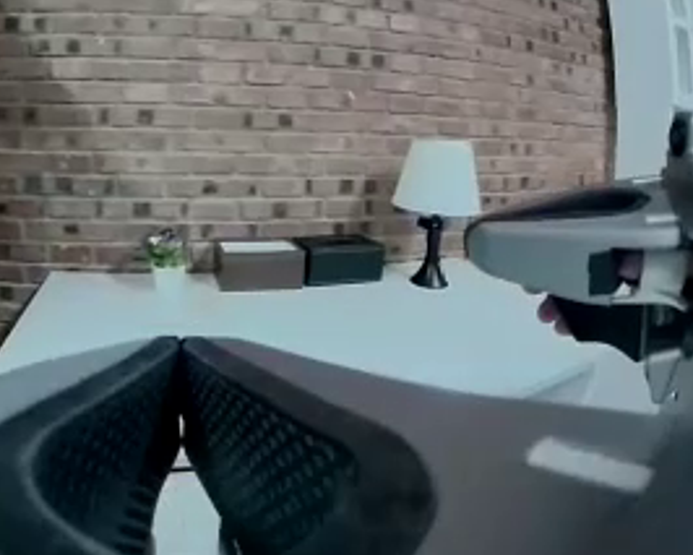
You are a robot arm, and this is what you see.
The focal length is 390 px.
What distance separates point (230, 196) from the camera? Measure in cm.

Looks like 96.7 centimeters.

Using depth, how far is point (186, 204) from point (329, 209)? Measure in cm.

They're about 39.6 centimeters apart.

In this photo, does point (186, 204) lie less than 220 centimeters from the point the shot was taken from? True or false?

true

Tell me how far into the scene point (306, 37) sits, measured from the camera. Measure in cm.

About 92.1 centimeters.

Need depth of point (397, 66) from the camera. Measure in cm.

Close to 107.6 centimeters.

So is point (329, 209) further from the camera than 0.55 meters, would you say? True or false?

true

